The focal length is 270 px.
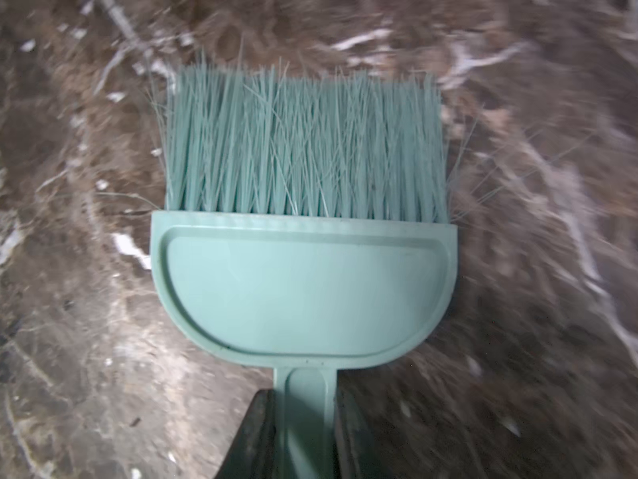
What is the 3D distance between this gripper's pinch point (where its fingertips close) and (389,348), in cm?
3.6

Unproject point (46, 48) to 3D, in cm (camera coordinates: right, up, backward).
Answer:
(-17.3, 11.3, -16.0)

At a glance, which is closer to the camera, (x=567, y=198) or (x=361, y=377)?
(x=361, y=377)

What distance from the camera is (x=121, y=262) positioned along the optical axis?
132mm

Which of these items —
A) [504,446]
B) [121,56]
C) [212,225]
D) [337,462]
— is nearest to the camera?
[337,462]

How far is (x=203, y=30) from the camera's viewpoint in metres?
0.175

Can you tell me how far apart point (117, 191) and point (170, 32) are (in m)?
0.106

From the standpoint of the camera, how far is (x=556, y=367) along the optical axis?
0.142 meters

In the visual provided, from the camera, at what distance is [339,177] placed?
0.384ft

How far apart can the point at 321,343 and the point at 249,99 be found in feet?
0.336

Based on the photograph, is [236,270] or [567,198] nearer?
[236,270]

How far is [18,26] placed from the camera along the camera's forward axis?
16.2cm

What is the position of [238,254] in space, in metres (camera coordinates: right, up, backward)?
(-0.031, -0.006, -0.101)

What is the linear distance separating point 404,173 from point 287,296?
72 mm

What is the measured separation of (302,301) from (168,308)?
4.9 centimetres

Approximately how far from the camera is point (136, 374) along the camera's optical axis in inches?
4.74

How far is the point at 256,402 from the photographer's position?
0.257ft

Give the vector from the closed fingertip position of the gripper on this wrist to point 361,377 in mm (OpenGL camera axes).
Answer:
(26, -10, -37)

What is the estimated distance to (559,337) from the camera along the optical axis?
147mm

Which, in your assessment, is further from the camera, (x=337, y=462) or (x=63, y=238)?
(x=63, y=238)

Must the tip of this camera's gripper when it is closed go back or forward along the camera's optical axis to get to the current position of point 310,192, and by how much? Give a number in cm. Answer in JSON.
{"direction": "forward", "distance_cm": 1.9}

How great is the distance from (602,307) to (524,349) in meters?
0.051

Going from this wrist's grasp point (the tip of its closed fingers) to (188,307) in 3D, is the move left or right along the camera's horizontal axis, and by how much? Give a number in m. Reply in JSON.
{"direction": "left", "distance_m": 0.042}

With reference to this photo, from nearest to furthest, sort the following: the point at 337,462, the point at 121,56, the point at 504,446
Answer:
the point at 337,462 < the point at 504,446 < the point at 121,56

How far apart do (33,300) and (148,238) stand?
0.200 ft

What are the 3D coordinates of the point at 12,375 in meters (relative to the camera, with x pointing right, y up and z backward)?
(-0.145, -0.060, -0.114)

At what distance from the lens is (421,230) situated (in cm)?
11.2
